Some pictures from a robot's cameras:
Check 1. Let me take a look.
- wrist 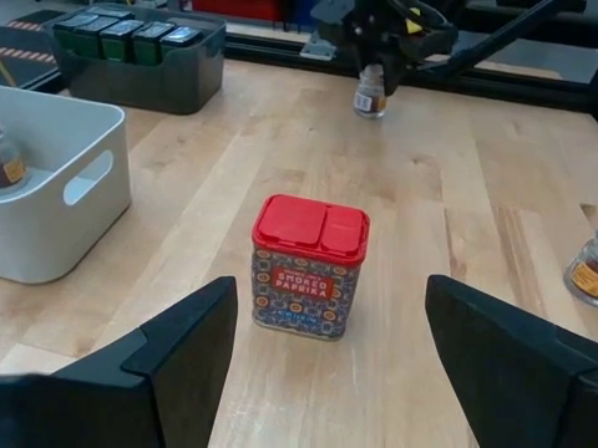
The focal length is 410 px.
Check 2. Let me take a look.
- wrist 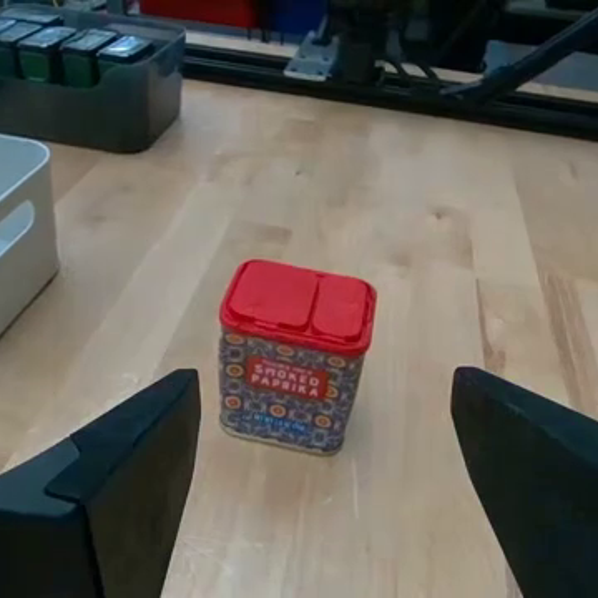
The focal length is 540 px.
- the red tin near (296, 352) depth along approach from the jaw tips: 0.11 m
